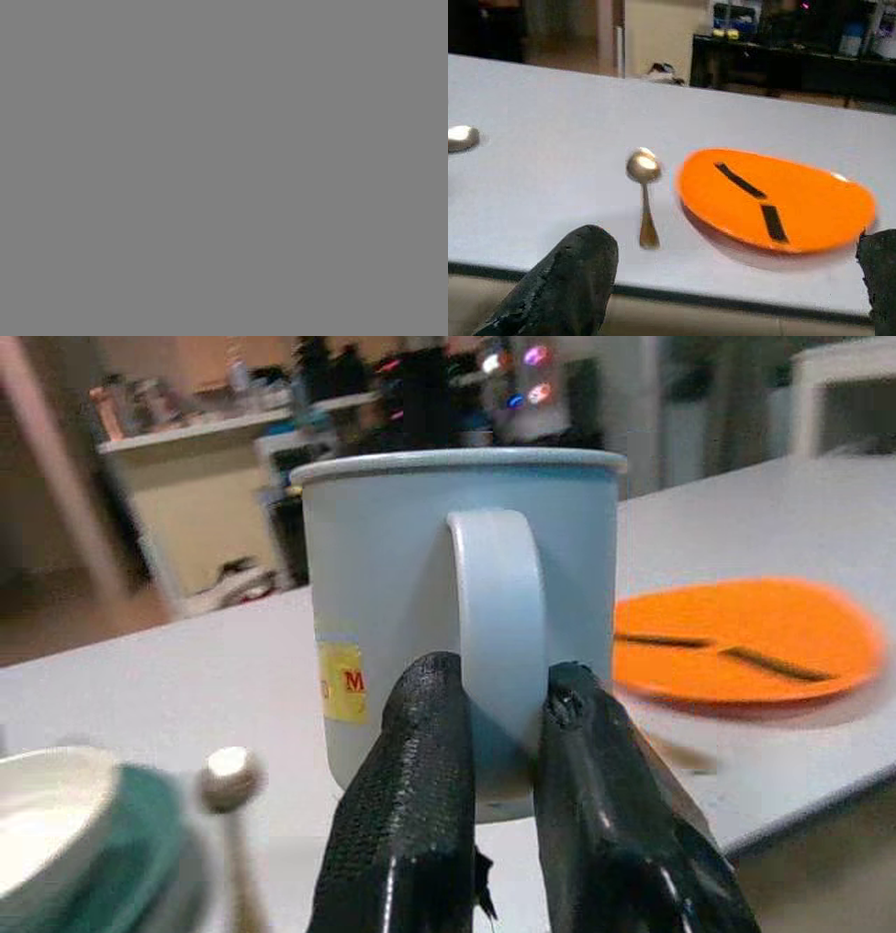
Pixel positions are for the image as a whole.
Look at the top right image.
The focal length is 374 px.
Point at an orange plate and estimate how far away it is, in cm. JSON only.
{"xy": [773, 201], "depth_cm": 39.5}
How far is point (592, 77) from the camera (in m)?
0.83
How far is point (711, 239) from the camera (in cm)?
33.7
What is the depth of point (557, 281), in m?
0.07
